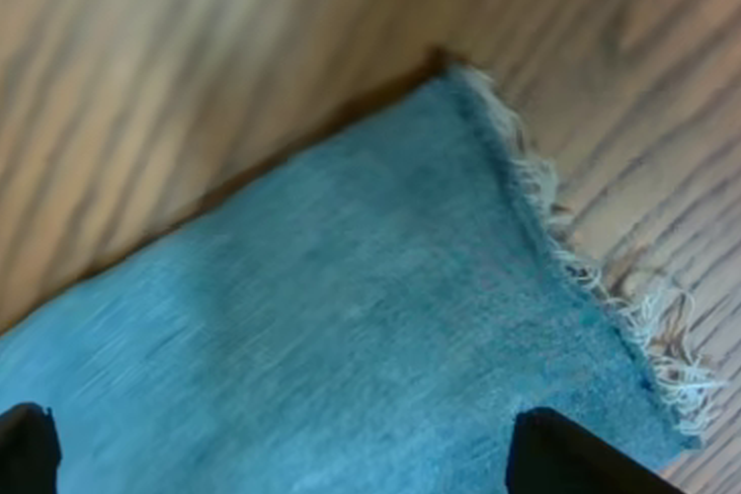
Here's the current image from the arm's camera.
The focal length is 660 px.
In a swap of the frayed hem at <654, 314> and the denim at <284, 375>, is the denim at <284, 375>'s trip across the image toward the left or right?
right

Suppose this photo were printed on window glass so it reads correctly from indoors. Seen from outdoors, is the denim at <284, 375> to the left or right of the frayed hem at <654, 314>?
right

